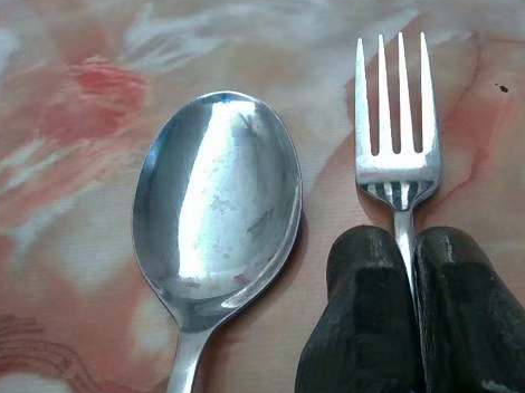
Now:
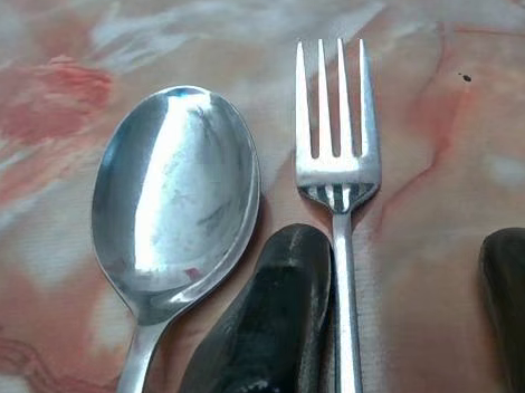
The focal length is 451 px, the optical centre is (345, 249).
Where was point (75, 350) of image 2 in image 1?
[116, 355]
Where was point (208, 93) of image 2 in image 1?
[252, 99]
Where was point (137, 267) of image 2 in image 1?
[180, 274]
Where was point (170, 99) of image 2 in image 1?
[214, 105]
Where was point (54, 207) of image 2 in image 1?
[91, 209]
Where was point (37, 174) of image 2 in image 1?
[74, 175]
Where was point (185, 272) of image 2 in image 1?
[227, 280]
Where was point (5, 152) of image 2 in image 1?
[41, 152]
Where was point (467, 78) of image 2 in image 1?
[504, 89]
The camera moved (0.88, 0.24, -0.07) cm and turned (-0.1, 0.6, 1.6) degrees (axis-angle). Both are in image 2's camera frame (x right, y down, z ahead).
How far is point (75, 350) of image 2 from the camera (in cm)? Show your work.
Match in image 1: (116, 355)
Lens distortion: small
With the camera's turn undone = (116, 355) rotated by (0.1, -0.6, -1.6) degrees = (113, 361)
Shift in x = 113 - 75 = 38 px
Pixels from centre = 113 - 345 = -232 px
Depth = (focal length × move right - pixels from centre × move ahead) / shift = (451 × 0.88 - (-232) × (-0.07)) / 38 = (396.88 - 16.24) / 38 = 380.64 / 38 = 10.0 cm
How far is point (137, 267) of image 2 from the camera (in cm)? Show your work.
Match in image 1: (180, 274)
Lens distortion: small
With the camera's turn undone = (180, 274) rotated by (0.1, -0.6, -1.6) degrees = (175, 278)
Shift in x = 175 - 137 = 38 px
Pixels from centre = 175 - 345 = -170 px
Depth = (focal length × move right - pixels from centre × move ahead) / shift = (451 × 0.88 - (-170) × (-0.07)) / 38 = (396.88 - 11.9) / 38 = 384.98 / 38 = 10.1 cm
